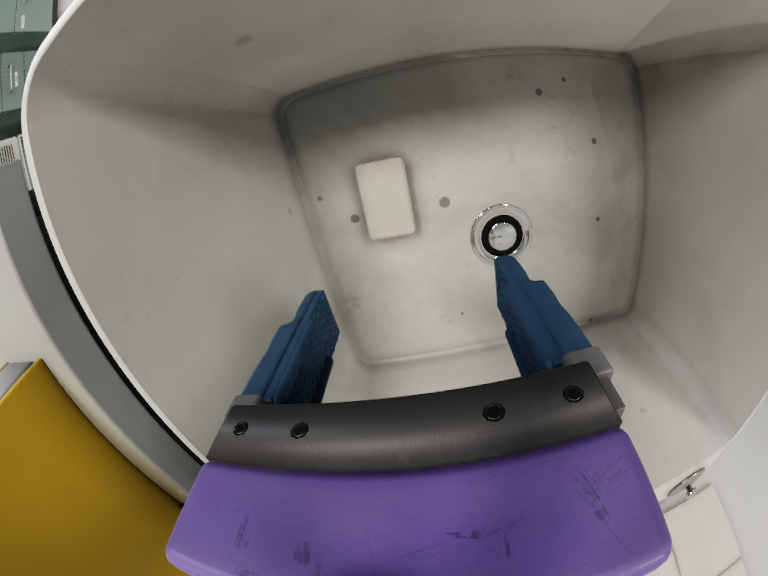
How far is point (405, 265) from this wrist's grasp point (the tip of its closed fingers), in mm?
273

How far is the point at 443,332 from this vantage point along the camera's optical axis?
475mm

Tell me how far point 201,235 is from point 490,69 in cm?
36.1

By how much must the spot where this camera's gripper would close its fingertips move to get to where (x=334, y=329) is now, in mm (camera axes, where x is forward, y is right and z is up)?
(6, -40, -17)

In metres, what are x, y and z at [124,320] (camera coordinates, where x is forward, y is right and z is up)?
(0.128, -0.147, -0.018)

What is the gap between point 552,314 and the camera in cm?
9.0

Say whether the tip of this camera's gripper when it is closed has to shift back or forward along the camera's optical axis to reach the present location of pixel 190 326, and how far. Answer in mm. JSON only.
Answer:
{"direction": "forward", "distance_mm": 27}

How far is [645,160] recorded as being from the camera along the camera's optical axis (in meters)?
0.30

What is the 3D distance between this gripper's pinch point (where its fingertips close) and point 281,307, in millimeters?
194

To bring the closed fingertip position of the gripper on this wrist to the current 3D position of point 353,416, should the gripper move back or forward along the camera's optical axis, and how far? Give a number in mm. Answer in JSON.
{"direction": "back", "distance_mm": 89}

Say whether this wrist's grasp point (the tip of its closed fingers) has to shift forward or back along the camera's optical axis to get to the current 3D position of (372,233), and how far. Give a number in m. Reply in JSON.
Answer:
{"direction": "forward", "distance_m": 0.224}

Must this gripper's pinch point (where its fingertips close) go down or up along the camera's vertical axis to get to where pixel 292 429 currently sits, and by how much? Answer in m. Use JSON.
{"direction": "down", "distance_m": 0.028}

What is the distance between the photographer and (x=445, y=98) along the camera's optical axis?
1.020 ft

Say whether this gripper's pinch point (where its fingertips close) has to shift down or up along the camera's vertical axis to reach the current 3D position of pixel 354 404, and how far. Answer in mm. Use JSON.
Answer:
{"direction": "down", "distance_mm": 22}

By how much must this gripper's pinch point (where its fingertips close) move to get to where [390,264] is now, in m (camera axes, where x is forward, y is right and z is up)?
(0.271, -0.005, 0.038)

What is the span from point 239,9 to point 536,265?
0.45 meters

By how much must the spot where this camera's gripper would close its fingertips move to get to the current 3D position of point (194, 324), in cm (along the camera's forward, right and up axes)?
(3.1, -14.7, -2.1)

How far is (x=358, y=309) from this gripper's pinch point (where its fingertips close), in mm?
316

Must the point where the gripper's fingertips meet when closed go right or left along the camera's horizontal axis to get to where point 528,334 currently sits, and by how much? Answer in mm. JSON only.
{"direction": "right", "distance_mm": 32}

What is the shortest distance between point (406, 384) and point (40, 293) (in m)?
0.46
